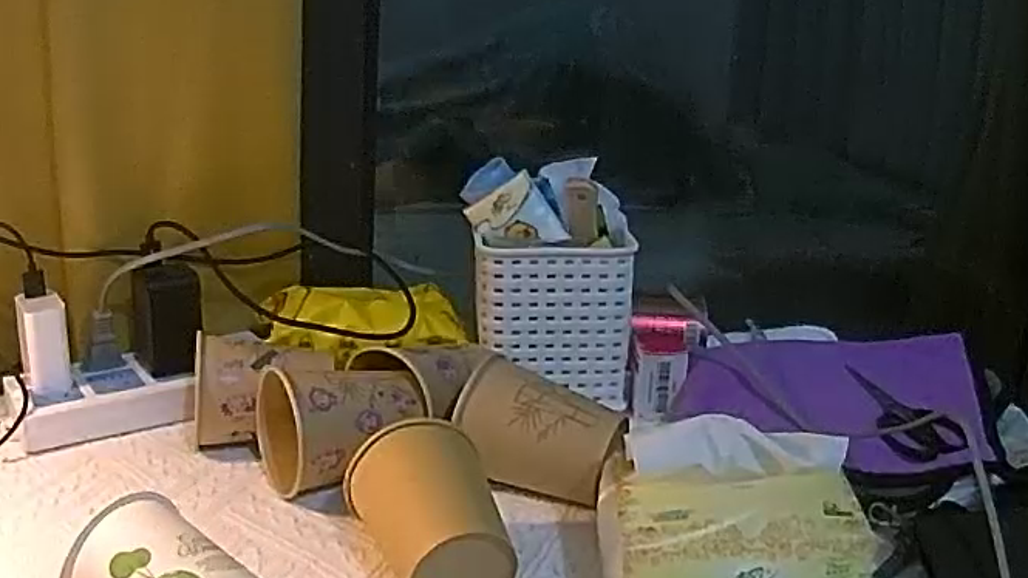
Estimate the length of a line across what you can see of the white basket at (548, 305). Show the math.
Actual size ~ 9.6 cm
Edges: (478, 321), (628, 324)
Size in pixels = sqrt((628 - 478)**2 + (324 - 321)**2) = 150 px
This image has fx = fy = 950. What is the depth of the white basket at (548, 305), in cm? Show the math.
Depth = focal length * actual size / size in pixels = 950 * 9.6 / 150 = 60.8 cm
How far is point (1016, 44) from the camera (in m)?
0.93
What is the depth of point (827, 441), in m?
0.44
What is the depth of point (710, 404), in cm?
57.2
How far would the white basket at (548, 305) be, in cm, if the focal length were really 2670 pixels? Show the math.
Depth = focal length * actual size / size in pixels = 2670 * 9.6 / 150 = 170.9 cm
